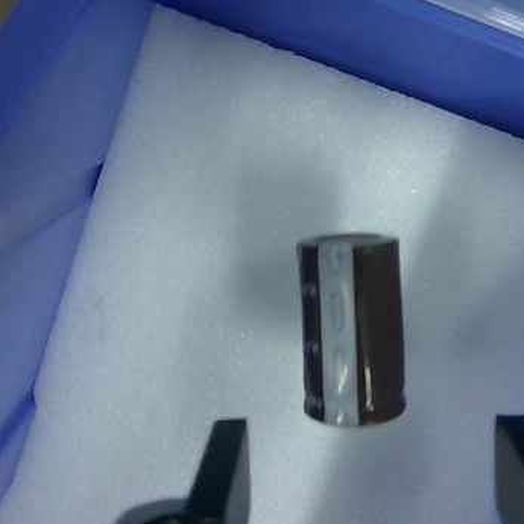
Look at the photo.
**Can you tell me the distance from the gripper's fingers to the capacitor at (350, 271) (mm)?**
54 millimeters.

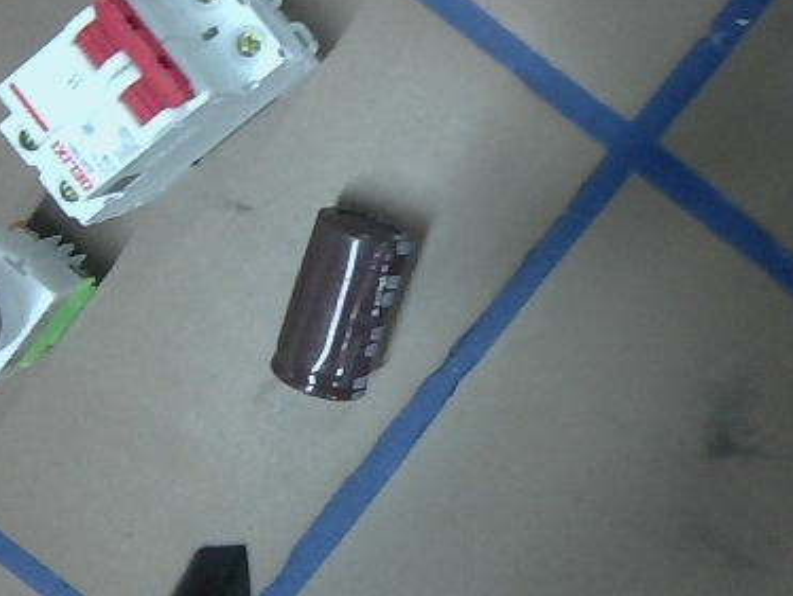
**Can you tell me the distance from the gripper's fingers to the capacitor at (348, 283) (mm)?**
132 millimeters.

